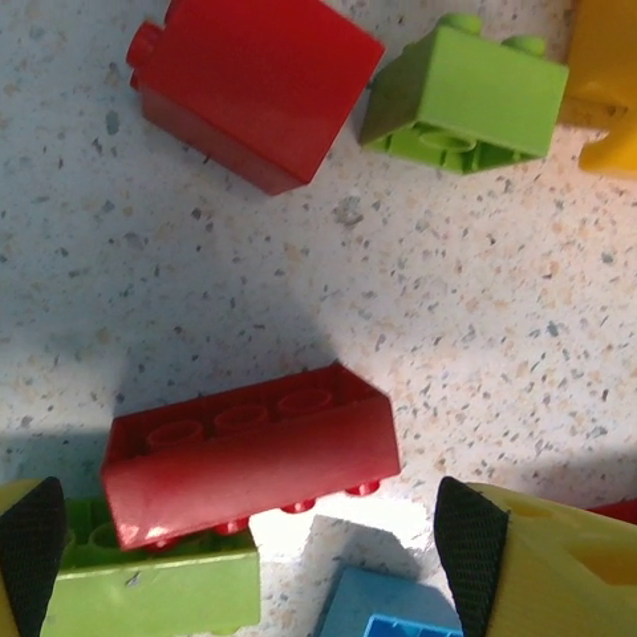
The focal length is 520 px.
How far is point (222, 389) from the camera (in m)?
0.14
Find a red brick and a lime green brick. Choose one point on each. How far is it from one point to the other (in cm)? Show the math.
Red brick: at (251, 453), depth ≈ 11.0 cm
Lime green brick: at (153, 577), depth ≈ 11.0 cm
Difference in the image plane ≈ 3.4 cm
Depth difference = 11.0 − 11.0 = 0.0 cm
Distance = √(difference in the image plane² + depth difference²) = √(3.4² + 0.0²) = 3.4 cm
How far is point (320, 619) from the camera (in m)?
0.15
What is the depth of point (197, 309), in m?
0.13
